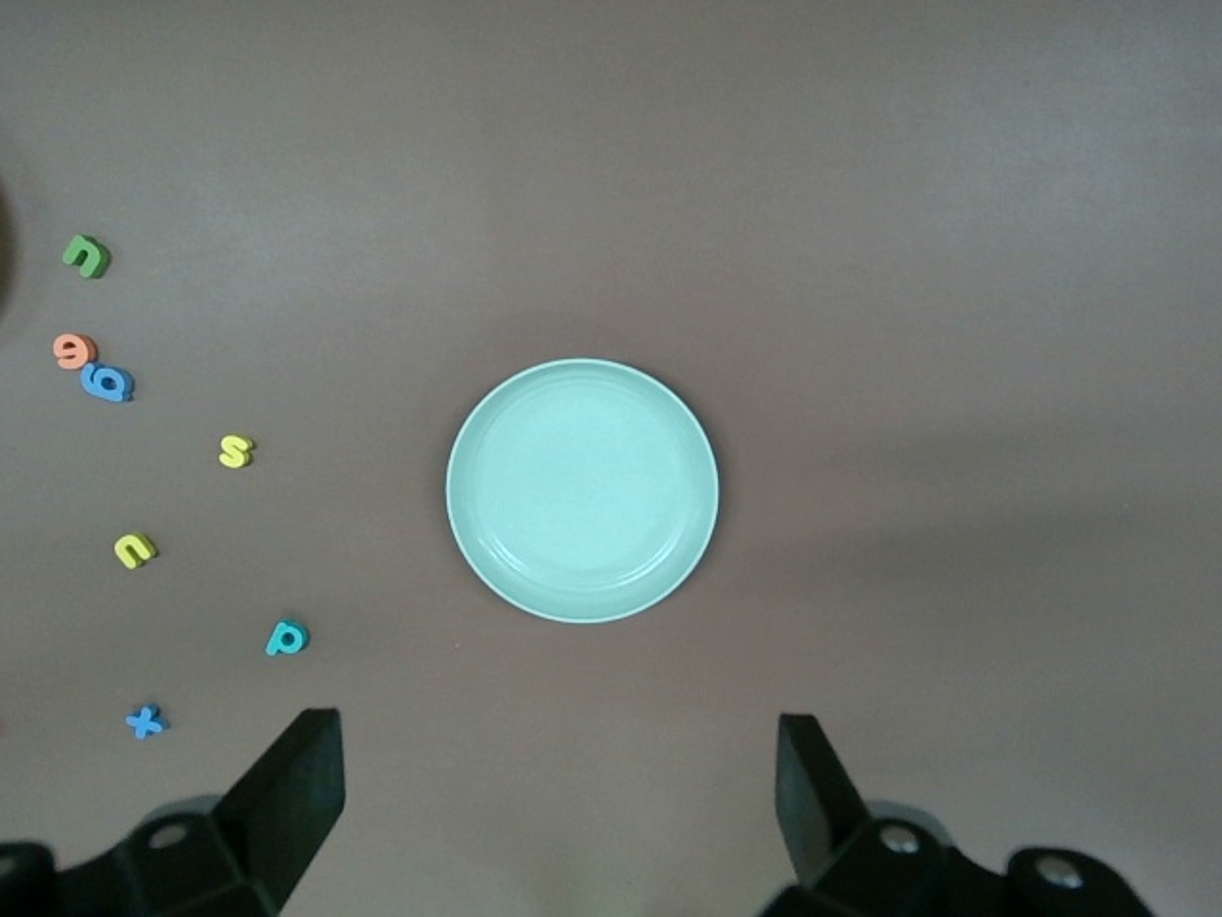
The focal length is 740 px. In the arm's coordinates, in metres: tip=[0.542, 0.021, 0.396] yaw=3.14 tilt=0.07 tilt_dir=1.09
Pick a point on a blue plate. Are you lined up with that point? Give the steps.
Blue plate: pixel (583, 469)
Spot straight below the gripper: (612, 447)
Gap right in the image ≈ -0.022 m
Gap up in the image ≈ -0.016 m
Image right, in the arm's axes = (cos(yaw), sin(yaw)) = (cos(3.14), sin(3.14)) = (-1.000, 0.002)
Image up, in the arm's axes = (-sin(yaw), cos(yaw)) = (-0.002, -1.000)
Move = gap right × image right + gap up × image up = -0.022 × (-1.000, 0.002) + (-0.016) × (-0.002, -1.000) = (0.022, 0.016) m
New position = tip + move = (0.542, 0.021) + (0.022, 0.016) = (0.564, 0.037) m
Length of the move = √(0.022² + 0.016²) = 0.027 m
Lined up (within 0.02 m)? 0.027 ≥ 0.02, so no
